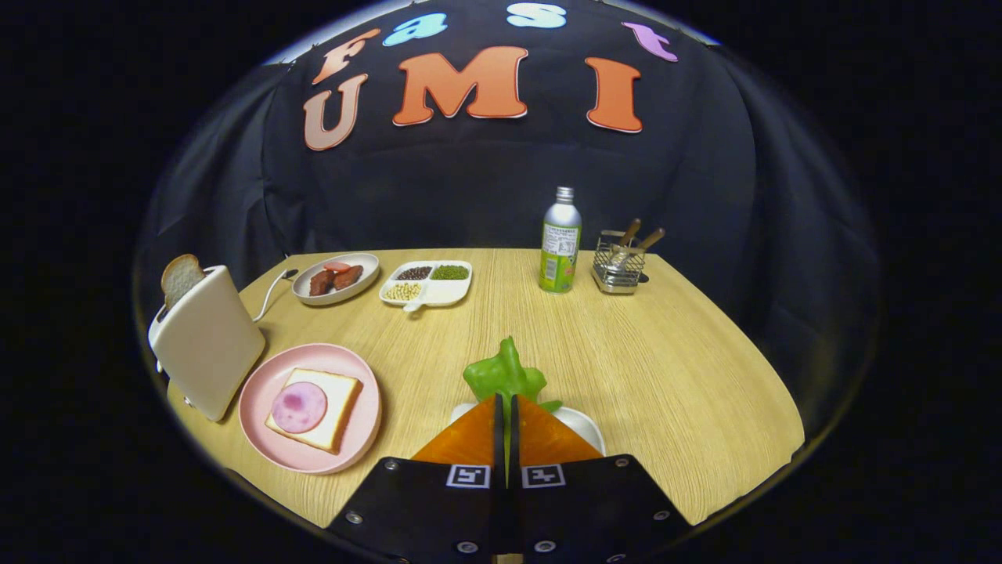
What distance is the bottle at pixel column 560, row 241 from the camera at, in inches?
16 in

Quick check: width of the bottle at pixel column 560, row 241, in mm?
63 mm

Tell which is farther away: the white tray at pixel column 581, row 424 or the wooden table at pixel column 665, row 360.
the wooden table

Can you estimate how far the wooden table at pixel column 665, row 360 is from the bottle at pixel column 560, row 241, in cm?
26 cm

